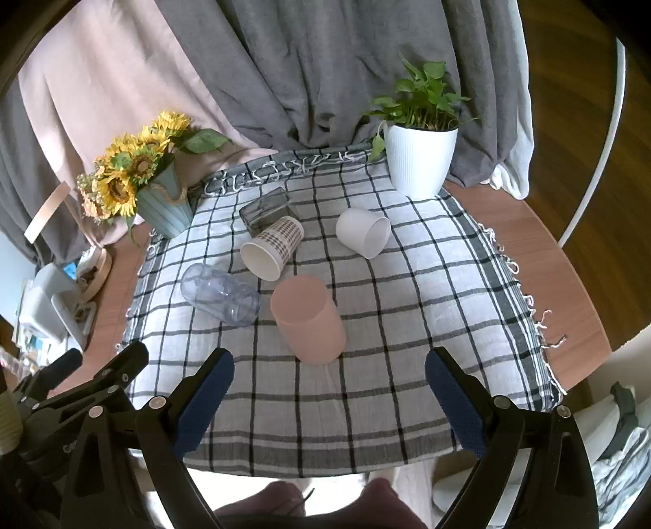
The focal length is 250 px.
Question: What is the distance between the camera and the plaid-printed paper cup seen at (271, 248)?
(1) 14 inches
(2) 22 inches
Answer: (1) 14 inches

Question: Is it the case that the matte pink plastic cup seen at (309, 320) lies farther from the camera than the plain white cup seen at (363, 232)?
(1) Yes
(2) No
Answer: (2) No

Question: Estimate the distance that separates the black-and-white checked tablecloth seen at (366, 407) and the spot at pixel (451, 232).
(1) 13 inches
(2) 7 inches
(3) 4 inches
Answer: (1) 13 inches

Question: depth from camera for the spot at pixel (375, 118)
(1) 5 inches
(2) 10 inches
(3) 21 inches
(4) 45 inches
Answer: (3) 21 inches

Question: Need depth of the spot at pixel (474, 329) from the camera.
(1) 7 inches
(2) 18 inches
(3) 12 inches
(4) 29 inches
Answer: (3) 12 inches

